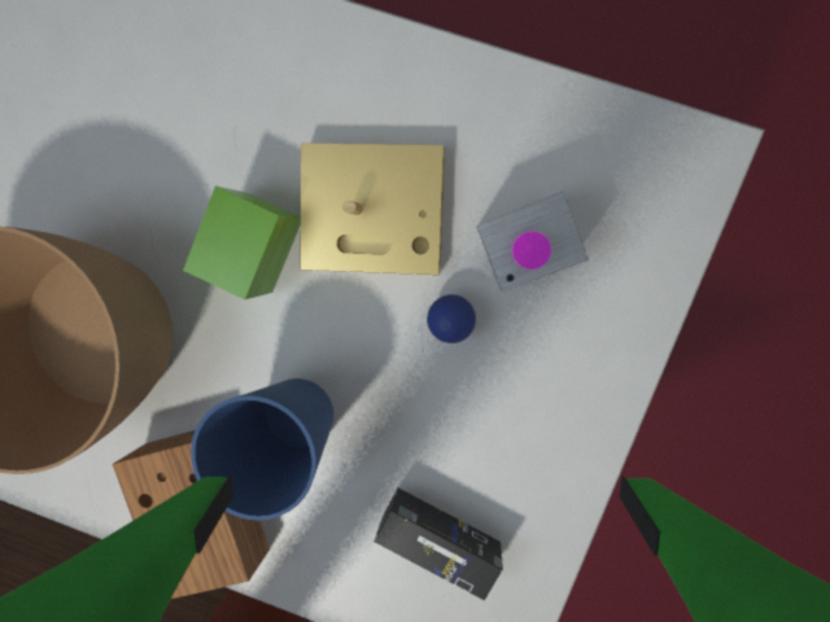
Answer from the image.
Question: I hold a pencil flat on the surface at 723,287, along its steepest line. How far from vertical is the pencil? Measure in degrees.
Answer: 90 deg

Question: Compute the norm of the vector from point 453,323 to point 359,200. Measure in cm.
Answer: 12 centimetres

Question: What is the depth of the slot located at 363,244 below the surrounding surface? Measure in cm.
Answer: 1 centimetre

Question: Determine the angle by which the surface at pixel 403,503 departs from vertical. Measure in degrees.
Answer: 0 deg

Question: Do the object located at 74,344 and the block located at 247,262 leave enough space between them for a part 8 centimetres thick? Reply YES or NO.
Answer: NO

